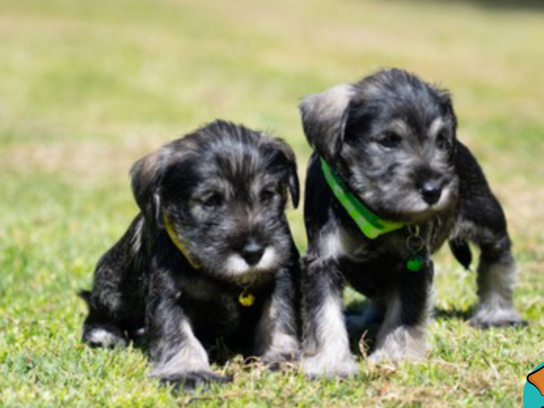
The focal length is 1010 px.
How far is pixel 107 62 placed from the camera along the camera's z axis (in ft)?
58.2

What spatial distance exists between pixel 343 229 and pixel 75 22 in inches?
651

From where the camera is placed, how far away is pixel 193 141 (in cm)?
574

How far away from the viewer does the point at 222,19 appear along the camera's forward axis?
22695mm

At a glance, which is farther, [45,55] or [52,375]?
[45,55]

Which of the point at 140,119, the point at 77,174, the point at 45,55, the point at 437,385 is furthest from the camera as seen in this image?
the point at 45,55

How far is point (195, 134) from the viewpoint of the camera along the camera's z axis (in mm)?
5806

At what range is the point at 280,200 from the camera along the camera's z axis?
5774 millimetres

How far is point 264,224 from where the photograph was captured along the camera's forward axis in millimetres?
5456

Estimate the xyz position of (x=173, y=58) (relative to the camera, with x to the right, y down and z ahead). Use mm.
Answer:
(-1792, -2661, 18452)

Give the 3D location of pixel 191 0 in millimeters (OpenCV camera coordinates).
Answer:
(-1974, -4966, 24633)

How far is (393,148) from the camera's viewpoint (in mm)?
5668

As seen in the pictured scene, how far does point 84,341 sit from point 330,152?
1982mm

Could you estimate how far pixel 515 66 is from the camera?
19758 mm

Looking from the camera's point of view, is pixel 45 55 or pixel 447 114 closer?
pixel 447 114

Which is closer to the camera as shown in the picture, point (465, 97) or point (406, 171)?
point (406, 171)

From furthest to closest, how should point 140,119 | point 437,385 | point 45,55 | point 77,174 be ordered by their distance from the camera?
point 45,55 → point 140,119 → point 77,174 → point 437,385

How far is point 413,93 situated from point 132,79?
11.7 m

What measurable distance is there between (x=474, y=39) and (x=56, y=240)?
15.6 m

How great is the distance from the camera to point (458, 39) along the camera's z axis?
22.3m

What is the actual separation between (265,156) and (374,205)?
2.19 ft

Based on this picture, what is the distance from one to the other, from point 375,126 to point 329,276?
2.92ft

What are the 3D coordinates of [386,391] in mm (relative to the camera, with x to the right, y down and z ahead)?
(589, 964, 5181)
